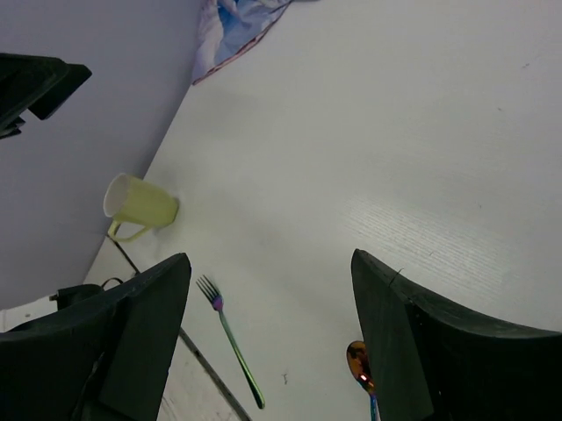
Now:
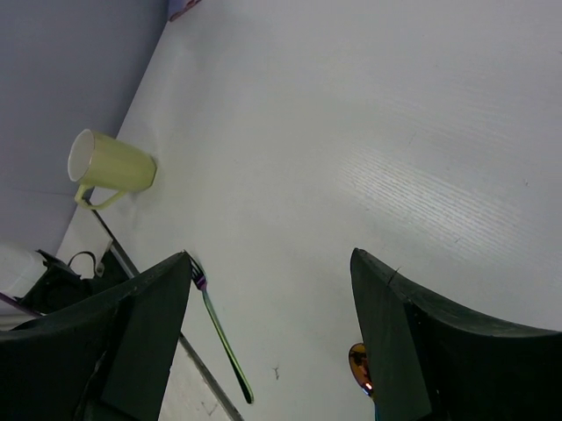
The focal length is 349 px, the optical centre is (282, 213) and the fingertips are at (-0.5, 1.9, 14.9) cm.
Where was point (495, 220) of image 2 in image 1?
[459, 235]
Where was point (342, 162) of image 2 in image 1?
[338, 196]
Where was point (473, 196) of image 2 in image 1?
[441, 217]
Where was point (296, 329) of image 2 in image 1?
[302, 338]
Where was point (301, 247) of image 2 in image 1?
[306, 267]
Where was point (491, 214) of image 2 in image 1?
[455, 231]
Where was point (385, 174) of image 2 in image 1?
[373, 204]
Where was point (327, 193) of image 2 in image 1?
[327, 221]
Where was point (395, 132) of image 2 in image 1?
[379, 171]
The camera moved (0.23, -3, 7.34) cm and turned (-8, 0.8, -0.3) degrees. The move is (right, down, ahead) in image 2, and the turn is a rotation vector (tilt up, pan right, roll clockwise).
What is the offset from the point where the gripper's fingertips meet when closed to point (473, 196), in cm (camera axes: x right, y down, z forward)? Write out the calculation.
Match in image 1: (441, 217)
Lens distortion: small
With the camera's turn undone = (441, 217) rotated by (8, -0.8, 0.3) degrees = (436, 169)
Disparity in x = 436 - 473 = -37 px
Pixels from centre = 436 - 282 = 154 px
Depth = (focal length * move right - pixels from centre * move ahead) / disparity = (349 * 0.23 - 154 * 7.34) / (-37) = (80.27 - 1130.36) / (-37) = -1050.09 / (-37) = 28.4 cm
Right of the camera: about 15.7 cm
Down from the camera: about -1.4 cm
Offset = (right, down, depth) - fingertips = (15.7, -1.4, 28.4) - (-0.5, 1.9, 14.9) = (16.2, -3.3, 13.5) cm
Between the fingers? no
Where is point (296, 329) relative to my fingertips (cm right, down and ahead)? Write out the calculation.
Match in image 1: (302, 338)
Lens distortion: small
With the camera's turn undone = (302, 338) rotated by (8, -0.8, 0.3) degrees = (296, 285)
Disparity in y = 285 - 329 = -44 px
Pixels from centre = 285 - 213 = 72 px
Depth = (focal length * move down - pixels from centre * move ahead) / disparity = (349 * (-3) - 72 * 7.34) / (-44) = (-1047 - 528.48) / (-44) = -1575.48 / (-44) = 35.8 cm
Right of the camera = (x - centre x) * depth / focal length = (296 - 282) * 35.8 / 349 = 1.4 cm
Down from the camera = (y - centre y) * depth / focal length = (329 - 213) * 35.8 / 349 = 11.9 cm
Offset = (right, down, depth) - fingertips = (1.4, 11.9, 35.8) - (-0.5, 1.9, 14.9) = (1.9, 10.0, 20.9) cm
Between the fingers? no
